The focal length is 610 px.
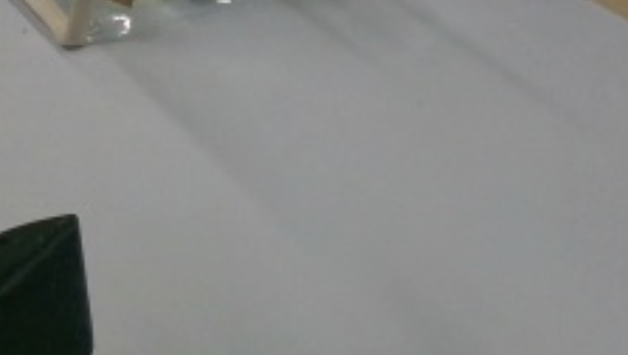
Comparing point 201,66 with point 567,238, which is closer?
point 567,238

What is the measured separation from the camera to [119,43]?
12.29 inches

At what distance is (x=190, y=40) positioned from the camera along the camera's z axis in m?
0.32

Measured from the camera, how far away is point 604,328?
0.23 m

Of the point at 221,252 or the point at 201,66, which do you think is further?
the point at 201,66

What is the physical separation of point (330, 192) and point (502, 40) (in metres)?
0.17

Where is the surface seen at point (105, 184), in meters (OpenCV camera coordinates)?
(-0.082, 0.003, 0.245)

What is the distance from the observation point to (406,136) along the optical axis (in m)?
0.29

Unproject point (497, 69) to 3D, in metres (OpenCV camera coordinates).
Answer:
(0.103, -0.061, 0.342)

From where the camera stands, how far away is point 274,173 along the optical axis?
0.861ft

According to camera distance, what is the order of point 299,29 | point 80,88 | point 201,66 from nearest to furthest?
point 80,88, point 201,66, point 299,29

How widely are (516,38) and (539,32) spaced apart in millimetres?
20

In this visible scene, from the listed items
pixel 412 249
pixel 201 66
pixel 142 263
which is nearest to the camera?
pixel 142 263

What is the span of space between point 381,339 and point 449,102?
14.6 centimetres

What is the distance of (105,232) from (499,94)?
8.29 inches

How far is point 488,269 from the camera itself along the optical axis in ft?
0.79

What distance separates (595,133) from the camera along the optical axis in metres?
0.31

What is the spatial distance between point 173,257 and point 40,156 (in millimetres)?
76

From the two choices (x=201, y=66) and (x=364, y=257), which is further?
(x=201, y=66)

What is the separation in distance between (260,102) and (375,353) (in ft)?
0.45

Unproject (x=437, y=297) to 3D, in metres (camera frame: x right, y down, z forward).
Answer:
(0.047, 0.045, 0.227)

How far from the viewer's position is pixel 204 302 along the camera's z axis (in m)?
0.21

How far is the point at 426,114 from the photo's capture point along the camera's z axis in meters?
0.30
